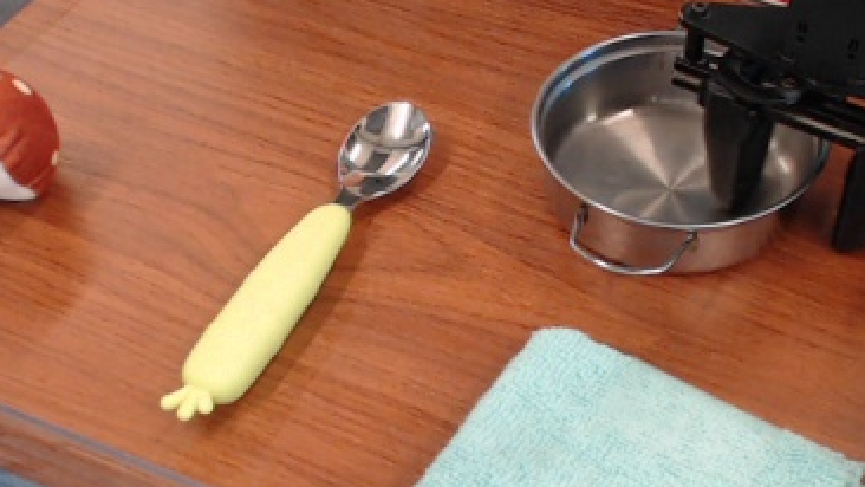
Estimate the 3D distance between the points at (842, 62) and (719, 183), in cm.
7.0
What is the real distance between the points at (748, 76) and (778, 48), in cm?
1.7
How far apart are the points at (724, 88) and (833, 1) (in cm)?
5.1
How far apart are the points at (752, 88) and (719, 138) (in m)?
0.020
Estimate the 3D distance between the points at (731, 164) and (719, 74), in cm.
3.3
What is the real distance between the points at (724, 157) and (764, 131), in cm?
2.5
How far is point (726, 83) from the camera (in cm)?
46.0
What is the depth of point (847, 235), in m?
0.471
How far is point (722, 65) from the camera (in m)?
0.466
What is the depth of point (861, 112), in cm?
45.6
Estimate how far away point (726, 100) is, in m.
0.462
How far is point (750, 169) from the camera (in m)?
0.498
